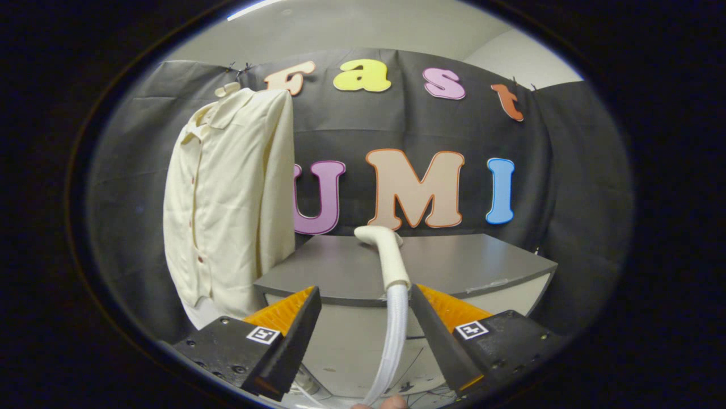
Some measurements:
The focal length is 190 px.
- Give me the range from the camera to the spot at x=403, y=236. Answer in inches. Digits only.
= 25.0
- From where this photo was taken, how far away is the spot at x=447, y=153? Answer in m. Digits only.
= 0.580
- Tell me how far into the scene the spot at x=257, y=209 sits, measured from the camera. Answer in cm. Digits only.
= 26.8
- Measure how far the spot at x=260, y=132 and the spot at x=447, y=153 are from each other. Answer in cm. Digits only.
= 57.2
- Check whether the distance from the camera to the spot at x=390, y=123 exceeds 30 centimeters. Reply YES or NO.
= YES.
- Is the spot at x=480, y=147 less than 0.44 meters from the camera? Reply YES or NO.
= NO.
